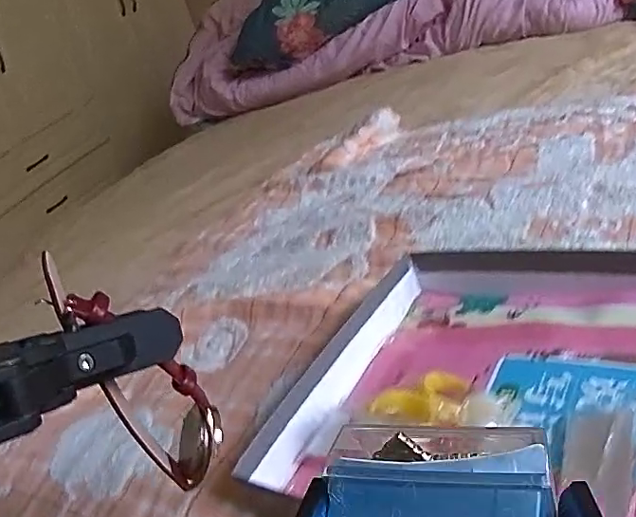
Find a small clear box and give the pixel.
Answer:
(441, 500)

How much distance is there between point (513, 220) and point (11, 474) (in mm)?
521

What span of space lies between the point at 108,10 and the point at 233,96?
51.94 inches

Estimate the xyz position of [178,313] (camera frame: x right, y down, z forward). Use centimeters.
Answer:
(-13.8, 5.0, 56.1)

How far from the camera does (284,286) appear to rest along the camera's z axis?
54.9 cm

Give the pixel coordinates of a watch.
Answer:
(190, 436)

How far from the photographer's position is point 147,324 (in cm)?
18.8

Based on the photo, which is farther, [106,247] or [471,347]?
[106,247]

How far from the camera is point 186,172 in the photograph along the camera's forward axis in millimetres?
1290

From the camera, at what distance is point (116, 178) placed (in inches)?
101.19

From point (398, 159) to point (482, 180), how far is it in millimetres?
169

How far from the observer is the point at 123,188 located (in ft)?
4.823

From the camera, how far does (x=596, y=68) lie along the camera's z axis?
3.029ft

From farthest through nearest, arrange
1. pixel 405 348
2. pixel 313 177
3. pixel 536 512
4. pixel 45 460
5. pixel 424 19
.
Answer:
1. pixel 424 19
2. pixel 313 177
3. pixel 45 460
4. pixel 405 348
5. pixel 536 512

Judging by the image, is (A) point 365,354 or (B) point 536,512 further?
(A) point 365,354

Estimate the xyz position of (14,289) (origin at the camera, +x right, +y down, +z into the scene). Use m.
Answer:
(-0.632, 0.038, 1.087)

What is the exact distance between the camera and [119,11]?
2535 millimetres

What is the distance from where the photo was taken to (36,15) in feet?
7.155

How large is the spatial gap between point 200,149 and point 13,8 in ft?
4.721
